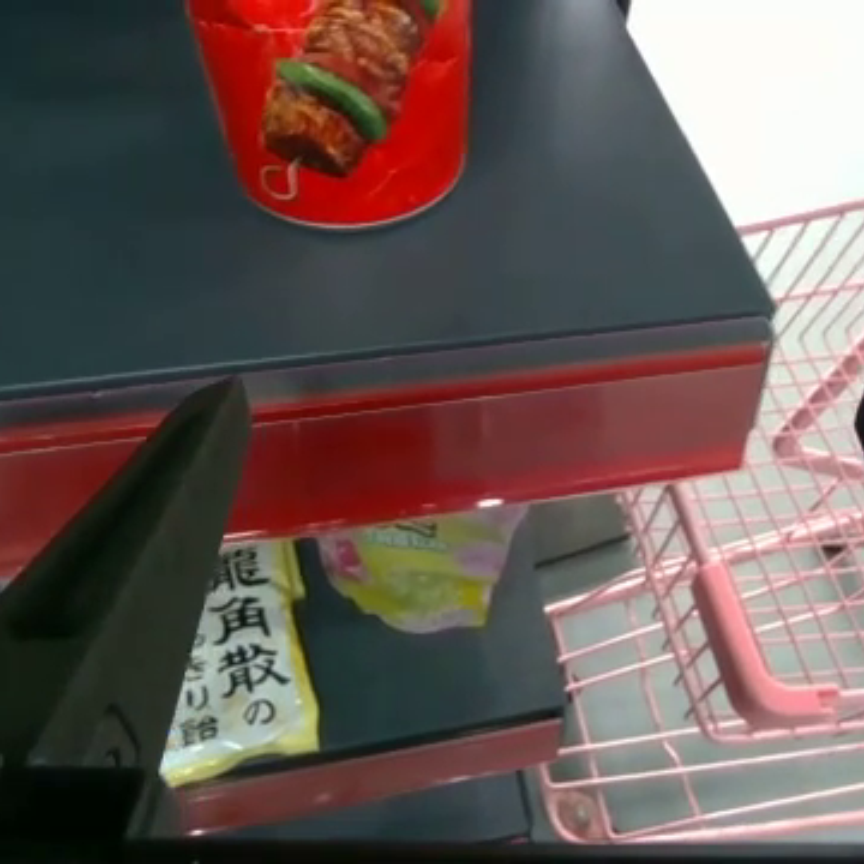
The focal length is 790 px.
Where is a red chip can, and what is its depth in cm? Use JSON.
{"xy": [339, 73], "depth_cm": 18.6}
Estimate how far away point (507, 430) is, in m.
0.215
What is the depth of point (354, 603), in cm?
58.7
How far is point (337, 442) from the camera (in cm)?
20.6
